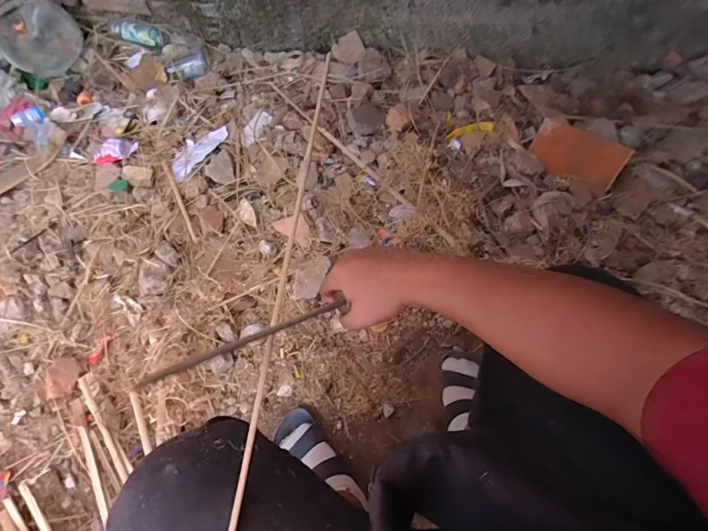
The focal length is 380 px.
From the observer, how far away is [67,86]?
1.12 meters

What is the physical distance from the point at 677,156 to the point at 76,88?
5.552 feet

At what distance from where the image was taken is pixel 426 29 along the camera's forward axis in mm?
1091

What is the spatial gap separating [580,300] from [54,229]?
3.632 ft

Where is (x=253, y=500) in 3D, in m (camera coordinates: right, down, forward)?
(-0.092, 0.216, 0.351)

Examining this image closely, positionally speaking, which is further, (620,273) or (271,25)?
(271,25)

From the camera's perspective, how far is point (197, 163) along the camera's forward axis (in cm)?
97.6

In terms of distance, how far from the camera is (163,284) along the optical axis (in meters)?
0.85

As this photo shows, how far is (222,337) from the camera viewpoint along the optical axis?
79.1cm

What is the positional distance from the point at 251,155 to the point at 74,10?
787mm

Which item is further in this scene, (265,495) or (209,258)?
(209,258)

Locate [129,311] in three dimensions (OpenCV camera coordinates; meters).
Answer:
(-0.488, 0.099, 0.831)

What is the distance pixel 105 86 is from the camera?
112.0cm

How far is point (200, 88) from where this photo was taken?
1.10 meters

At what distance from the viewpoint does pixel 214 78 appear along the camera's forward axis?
44.05 inches

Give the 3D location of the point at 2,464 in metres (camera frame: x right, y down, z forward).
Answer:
(-0.690, 0.389, 0.749)

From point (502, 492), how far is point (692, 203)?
0.95 meters

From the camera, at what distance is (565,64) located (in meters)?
1.12

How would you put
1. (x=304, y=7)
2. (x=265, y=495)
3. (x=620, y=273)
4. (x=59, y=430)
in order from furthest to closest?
(x=304, y=7), (x=620, y=273), (x=59, y=430), (x=265, y=495)

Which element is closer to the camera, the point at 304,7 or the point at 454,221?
the point at 454,221

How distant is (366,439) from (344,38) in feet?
3.54

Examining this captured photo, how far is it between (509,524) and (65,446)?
0.82m

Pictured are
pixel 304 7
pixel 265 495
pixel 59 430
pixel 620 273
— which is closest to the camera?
pixel 265 495
